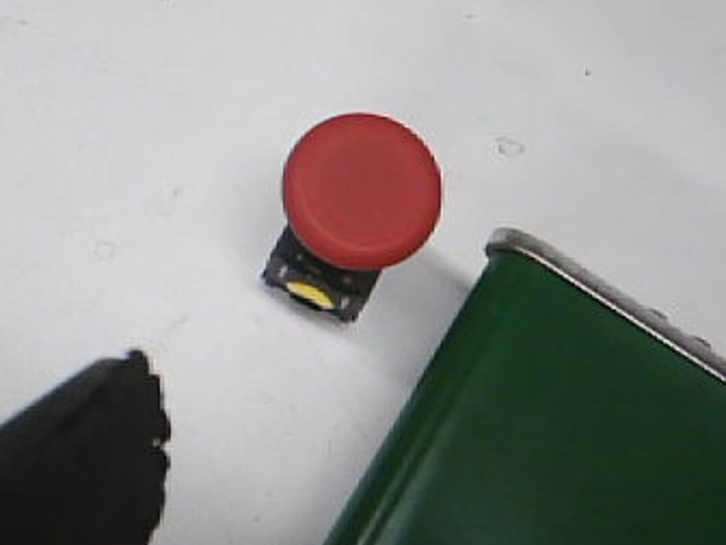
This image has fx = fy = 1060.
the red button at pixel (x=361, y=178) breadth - 3.6 centimetres
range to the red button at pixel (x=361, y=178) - 24.9 centimetres
